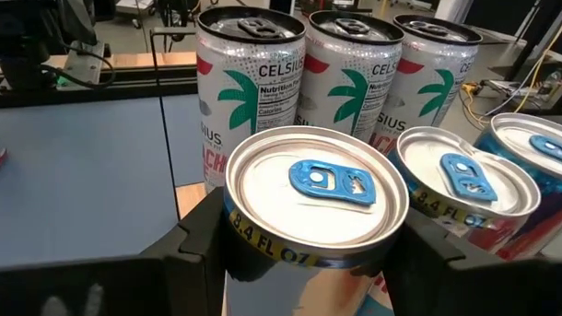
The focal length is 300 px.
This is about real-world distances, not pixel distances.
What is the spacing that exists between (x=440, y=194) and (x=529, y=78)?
3.21 meters

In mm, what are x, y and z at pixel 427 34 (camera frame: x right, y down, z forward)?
(90, -76, 182)

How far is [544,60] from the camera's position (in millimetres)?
2451

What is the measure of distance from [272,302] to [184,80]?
1.462 ft

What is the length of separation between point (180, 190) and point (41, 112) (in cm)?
27.4

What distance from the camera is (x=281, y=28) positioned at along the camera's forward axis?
0.17 meters

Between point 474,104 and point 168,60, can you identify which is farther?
point 474,104

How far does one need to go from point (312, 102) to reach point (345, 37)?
4.0 centimetres

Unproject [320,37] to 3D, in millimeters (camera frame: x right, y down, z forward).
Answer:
(21, -66, 164)

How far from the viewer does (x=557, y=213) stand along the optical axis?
0.13 meters

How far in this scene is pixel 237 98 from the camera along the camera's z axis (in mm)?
151

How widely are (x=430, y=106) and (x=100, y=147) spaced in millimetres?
344

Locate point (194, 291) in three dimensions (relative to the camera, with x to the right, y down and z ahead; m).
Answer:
(-0.018, 0.028, 0.062)

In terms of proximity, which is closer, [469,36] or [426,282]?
[426,282]

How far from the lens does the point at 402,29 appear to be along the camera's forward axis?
0.583 ft

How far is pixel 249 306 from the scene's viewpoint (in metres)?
0.09

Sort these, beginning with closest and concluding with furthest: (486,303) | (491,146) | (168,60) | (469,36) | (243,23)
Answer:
(486,303) → (491,146) → (243,23) → (469,36) → (168,60)

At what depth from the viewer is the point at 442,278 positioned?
66 mm

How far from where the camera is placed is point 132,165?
0.33 m

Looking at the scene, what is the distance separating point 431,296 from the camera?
0.07m

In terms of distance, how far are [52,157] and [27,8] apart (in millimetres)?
179

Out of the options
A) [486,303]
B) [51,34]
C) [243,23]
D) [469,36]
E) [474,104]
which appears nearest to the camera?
[486,303]

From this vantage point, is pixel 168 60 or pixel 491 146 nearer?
pixel 491 146
